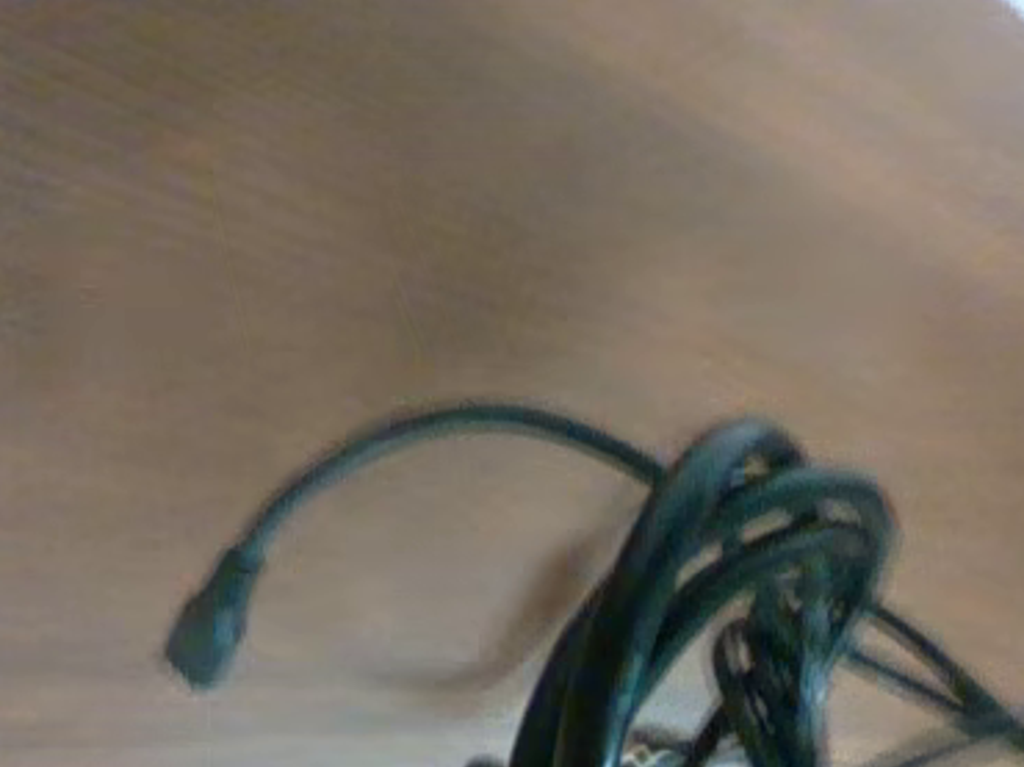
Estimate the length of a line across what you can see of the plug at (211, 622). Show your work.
Real size ≈ 4.2 cm
Edge pixels: (184, 678), (246, 554)
Apparent size = √((246 − 184)² + (678 − 554)²) = 139 px
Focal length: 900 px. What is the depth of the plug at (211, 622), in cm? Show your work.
Distance = focal length × real size / apparent size = 900 × 4.2 / 139 = 27.2 cm
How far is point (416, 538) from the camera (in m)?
0.313
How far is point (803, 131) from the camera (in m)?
0.385
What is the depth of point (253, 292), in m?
0.276
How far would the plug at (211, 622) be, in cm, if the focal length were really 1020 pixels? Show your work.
Distance = focal length × real size / apparent size = 1020 × 4.2 / 139 = 30.8 cm
